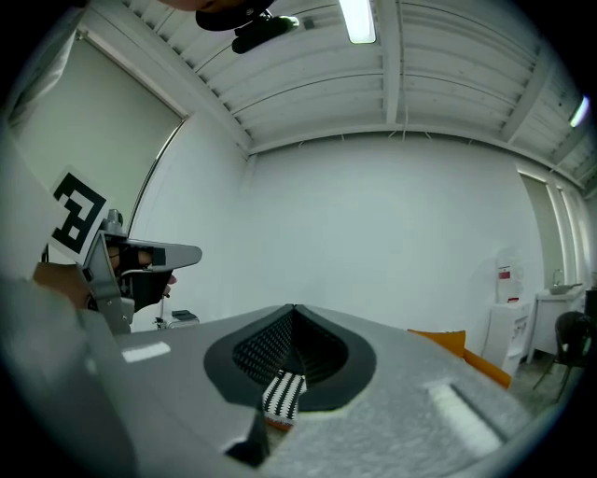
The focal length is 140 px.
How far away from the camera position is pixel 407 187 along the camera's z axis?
1093 mm

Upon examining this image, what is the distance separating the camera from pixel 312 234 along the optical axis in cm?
132.2

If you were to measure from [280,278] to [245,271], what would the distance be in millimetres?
441

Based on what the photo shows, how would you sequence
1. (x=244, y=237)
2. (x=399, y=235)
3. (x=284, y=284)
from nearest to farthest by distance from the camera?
(x=399, y=235), (x=284, y=284), (x=244, y=237)

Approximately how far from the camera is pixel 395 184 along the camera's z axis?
3.748ft

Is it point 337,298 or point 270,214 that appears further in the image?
point 270,214

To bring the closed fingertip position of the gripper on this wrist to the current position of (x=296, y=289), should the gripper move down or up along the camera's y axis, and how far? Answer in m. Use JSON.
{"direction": "down", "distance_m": 0.421}

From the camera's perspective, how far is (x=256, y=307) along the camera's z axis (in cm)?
134.2

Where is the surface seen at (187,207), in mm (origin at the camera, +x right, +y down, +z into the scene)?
(-1055, -293, 1140)

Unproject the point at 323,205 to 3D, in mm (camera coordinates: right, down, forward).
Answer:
(250, -319, 1356)

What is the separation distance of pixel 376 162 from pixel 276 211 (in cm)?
119.6

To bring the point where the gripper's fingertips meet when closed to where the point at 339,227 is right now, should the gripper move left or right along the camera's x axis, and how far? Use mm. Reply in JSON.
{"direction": "right", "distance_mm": 381}

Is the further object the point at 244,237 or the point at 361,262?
the point at 244,237

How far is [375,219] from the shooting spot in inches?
45.06

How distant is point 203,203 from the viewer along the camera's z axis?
4.267ft

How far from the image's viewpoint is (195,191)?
120.2 centimetres

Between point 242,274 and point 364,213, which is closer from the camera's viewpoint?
point 364,213

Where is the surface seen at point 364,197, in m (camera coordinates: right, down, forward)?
(0.624, -0.383, 1.227)

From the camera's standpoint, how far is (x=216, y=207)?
145.7 cm

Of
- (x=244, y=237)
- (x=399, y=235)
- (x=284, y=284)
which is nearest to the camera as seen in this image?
(x=399, y=235)

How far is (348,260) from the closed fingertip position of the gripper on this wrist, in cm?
114.0

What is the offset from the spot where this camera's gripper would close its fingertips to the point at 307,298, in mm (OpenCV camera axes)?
(92, 481, 1090)

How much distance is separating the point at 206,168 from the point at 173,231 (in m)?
0.76

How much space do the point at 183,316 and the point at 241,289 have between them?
2.144 feet

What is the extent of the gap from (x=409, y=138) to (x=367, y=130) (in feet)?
1.70

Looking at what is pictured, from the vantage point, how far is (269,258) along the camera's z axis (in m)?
1.43

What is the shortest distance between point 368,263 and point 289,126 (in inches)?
72.00
